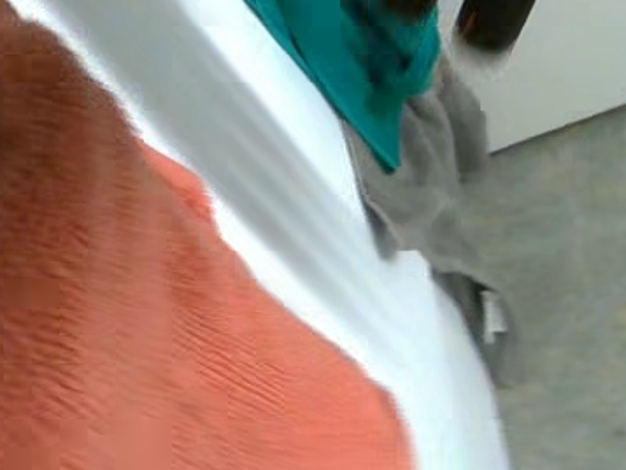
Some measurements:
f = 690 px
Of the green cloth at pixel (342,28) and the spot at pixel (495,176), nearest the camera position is the green cloth at pixel (342,28).
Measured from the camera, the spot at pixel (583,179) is 832 millimetres away.
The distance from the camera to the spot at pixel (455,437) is 537 millimetres.
